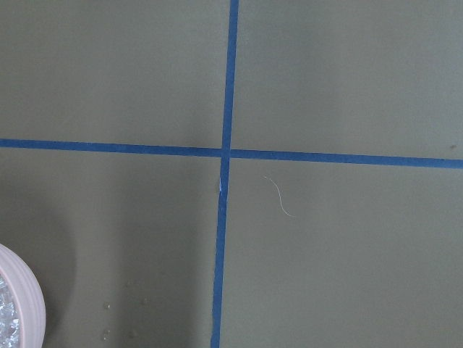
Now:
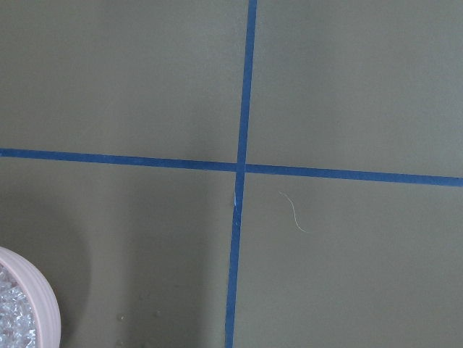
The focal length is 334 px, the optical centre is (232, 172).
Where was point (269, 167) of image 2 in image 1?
[254, 152]
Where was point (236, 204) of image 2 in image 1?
[221, 189]
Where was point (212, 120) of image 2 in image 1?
[196, 106]
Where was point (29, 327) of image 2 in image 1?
[12, 316]
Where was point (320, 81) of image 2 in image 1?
[304, 64]
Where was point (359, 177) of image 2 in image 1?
[345, 161]
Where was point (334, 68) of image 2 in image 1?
[319, 50]
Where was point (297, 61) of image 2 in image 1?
[281, 44]
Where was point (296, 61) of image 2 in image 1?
[281, 44]
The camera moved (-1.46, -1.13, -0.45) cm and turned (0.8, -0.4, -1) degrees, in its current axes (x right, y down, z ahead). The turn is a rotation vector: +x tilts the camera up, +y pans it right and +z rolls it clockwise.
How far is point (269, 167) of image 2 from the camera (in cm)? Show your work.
In image 1: (254, 152)
Lens distortion: small
With the camera's turn undone = (254, 152) rotated by (-0.8, 0.4, 1) degrees = (257, 157)
Parallax in x = 257 - 269 = -12 px
Pixels from centre = 257 - 232 = 25 px
Depth = (focal length * move right - pixels from centre * move ahead) / parallax = (334 * (-1.46) - 25 * (-0.45)) / (-12) = (-487.64 - (-11.25)) / (-12) = -476.39 / (-12) = 39.7 cm
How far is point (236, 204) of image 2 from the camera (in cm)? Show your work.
In image 1: (221, 189)
Lens distortion: small
With the camera's turn undone = (221, 189) rotated by (-0.8, 0.4, 1) degrees = (223, 194)
Parallax in x = 223 - 236 = -13 px
Pixels from centre = 223 - 232 = -9 px
Depth = (focal length * move right - pixels from centre * move ahead) / parallax = (334 * (-1.46) - (-9) * (-0.45)) / (-13) = (-487.64 - 4.05) / (-13) = -491.69 / (-13) = 37.8 cm
